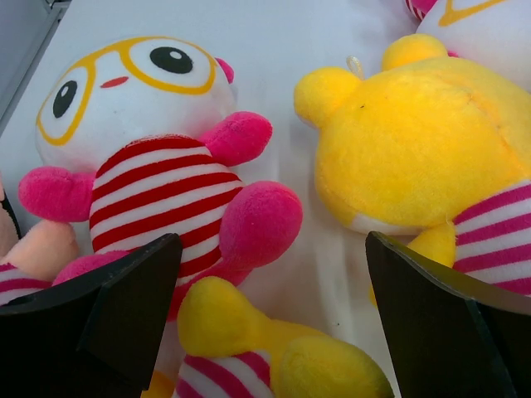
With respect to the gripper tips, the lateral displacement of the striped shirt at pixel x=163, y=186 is 5 cm to the left.
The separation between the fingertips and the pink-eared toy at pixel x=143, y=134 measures 9 cm.
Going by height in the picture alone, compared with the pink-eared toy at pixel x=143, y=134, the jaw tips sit lower.
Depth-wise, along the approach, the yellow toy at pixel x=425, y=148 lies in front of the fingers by 3 cm.
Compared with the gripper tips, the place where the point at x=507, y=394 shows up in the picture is lower.
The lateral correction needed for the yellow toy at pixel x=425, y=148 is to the right.
